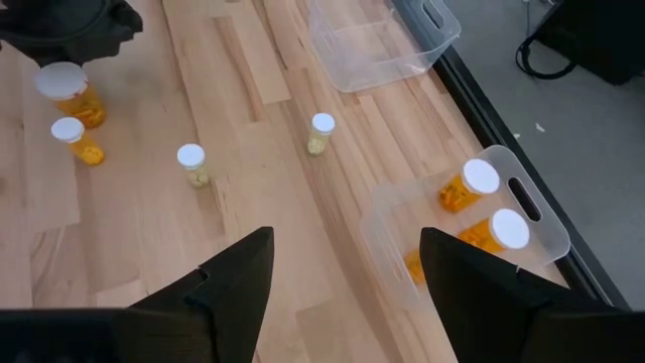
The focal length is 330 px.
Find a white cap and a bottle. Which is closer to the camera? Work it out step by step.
White cap: at (509, 227), depth: about 35.5 cm
Bottle: at (68, 129), depth: about 32.1 cm
Depths: 32.1 < 35.5
Answer: bottle
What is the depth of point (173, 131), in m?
0.410
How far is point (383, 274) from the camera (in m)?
0.381
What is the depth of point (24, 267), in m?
0.319
